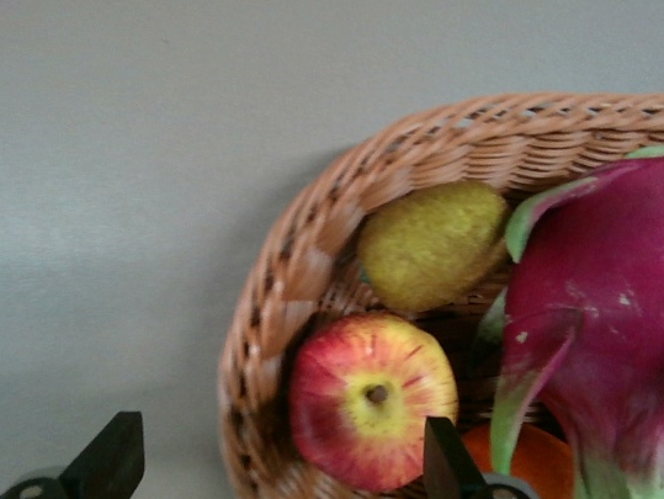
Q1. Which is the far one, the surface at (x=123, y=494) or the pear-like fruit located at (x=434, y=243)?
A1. The pear-like fruit located at (x=434, y=243) is more distant.

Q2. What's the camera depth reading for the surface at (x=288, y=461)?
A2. Somewhere near 20.2 cm.

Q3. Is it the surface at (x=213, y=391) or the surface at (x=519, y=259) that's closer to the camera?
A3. That's the surface at (x=519, y=259).

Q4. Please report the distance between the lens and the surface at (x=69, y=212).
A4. Somewhere near 23.7 cm.

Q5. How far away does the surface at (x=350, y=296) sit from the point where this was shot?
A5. The surface at (x=350, y=296) sits about 23.9 cm away.

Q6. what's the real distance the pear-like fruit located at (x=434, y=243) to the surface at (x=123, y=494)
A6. approx 13.5 cm

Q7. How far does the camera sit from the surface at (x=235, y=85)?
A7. 24.2 cm.

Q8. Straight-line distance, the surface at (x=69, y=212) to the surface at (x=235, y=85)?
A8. Roughly 10.6 cm.

